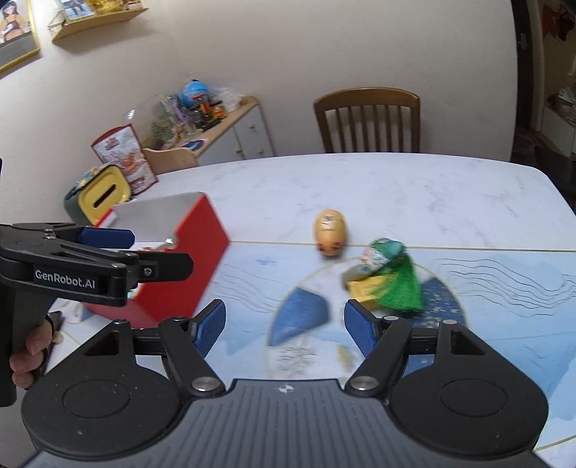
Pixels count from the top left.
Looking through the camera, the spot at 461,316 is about 26 centimetres away.
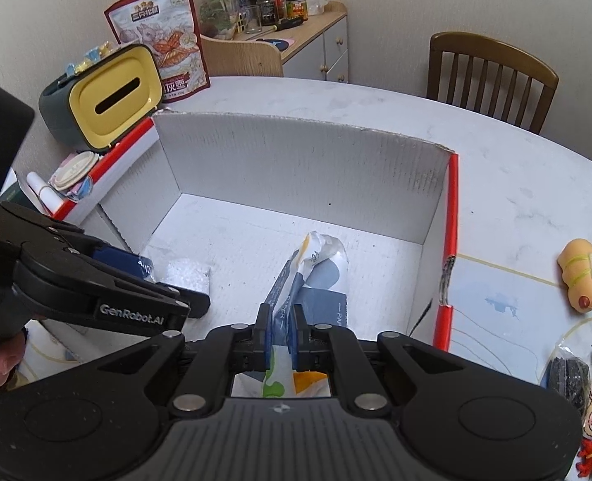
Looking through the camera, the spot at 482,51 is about 69 centimetres away.
